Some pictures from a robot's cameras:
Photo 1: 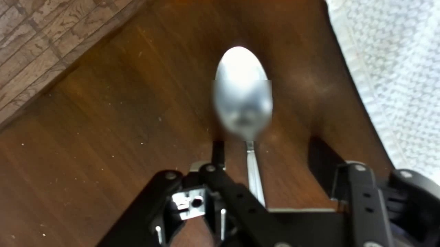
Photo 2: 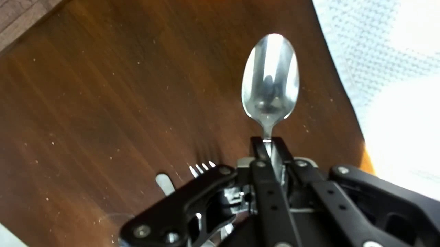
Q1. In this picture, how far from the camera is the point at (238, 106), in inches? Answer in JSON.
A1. {"result_in": 8.6}

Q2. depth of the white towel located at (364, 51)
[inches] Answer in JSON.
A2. {"result_in": 7.6}

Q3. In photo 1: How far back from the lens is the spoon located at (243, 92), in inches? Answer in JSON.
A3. {"result_in": 5.6}

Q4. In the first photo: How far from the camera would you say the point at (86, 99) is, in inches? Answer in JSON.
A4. {"result_in": 6.7}

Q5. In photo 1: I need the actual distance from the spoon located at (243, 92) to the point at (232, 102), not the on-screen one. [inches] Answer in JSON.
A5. {"result_in": 0.3}

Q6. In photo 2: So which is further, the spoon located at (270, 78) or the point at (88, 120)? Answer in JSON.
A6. {"result": "point at (88, 120)"}

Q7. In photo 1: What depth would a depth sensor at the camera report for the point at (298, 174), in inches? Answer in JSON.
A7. {"result_in": 6.9}

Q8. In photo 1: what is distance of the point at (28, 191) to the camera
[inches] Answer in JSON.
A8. {"result_in": 7.6}

